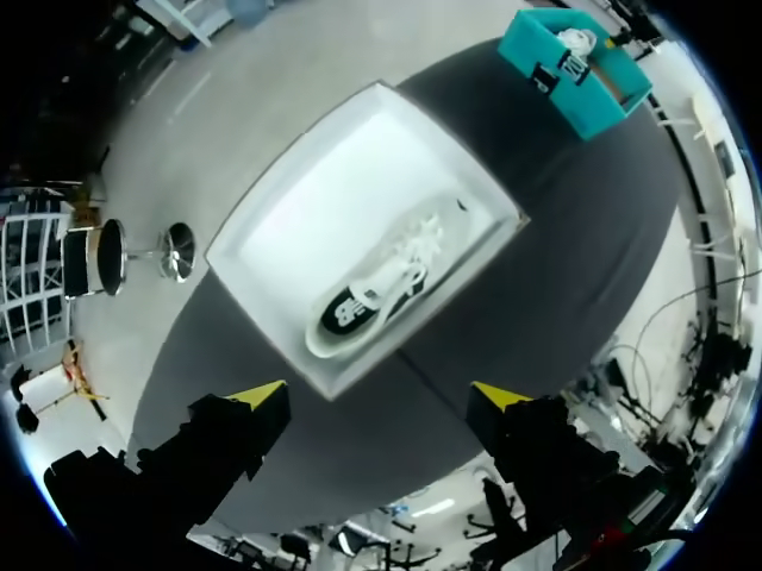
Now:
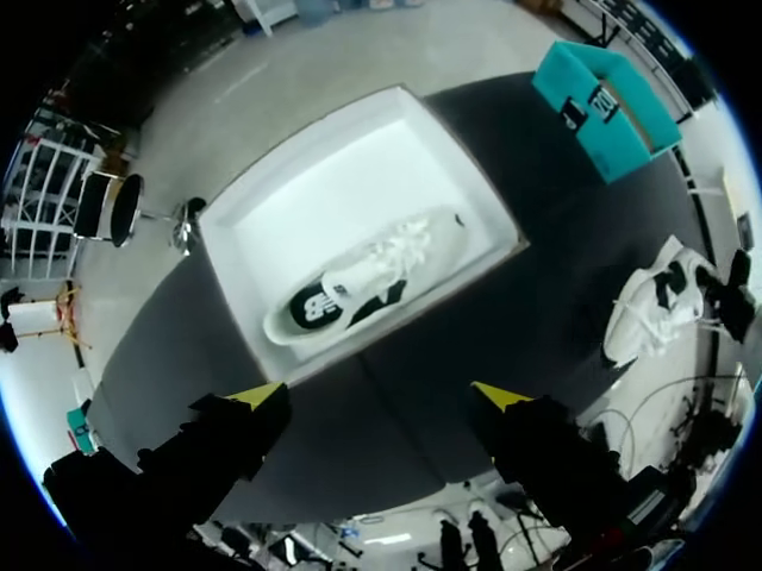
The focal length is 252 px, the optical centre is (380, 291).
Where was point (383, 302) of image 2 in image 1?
[410, 295]
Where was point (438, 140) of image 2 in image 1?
[428, 132]
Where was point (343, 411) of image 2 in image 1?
[387, 399]
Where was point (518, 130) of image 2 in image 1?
[496, 104]
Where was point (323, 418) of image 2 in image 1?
[369, 410]
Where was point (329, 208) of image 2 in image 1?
[334, 215]
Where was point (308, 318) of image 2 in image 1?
[341, 324]
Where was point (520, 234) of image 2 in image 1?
[520, 211]
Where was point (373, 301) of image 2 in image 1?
[402, 298]
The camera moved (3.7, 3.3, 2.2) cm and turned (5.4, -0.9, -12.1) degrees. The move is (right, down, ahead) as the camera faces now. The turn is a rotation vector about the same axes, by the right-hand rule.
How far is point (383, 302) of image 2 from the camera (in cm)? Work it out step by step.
Same point in image 1: (410, 295)
Lens distortion: small
Corrected for the turn = (410, 295) rotated by (-5.4, 0.9, 12.1) degrees = (410, 325)
Parallax in x = 410 − 383 = 27 px
Pixels from centre = 410 − 380 = 30 px
Depth = (focal length × move right − pixels from centre × move ahead) / parallax = (252 × 3.7 − 30 × 2.2) / 27 = (932.4 − 66) / 27 = 866.4 / 27 = 32.1 cm
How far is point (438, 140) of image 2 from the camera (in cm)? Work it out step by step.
Same point in image 1: (428, 132)
Lens distortion: too large to triangulate
Estimated depth ≈ 31.3 cm
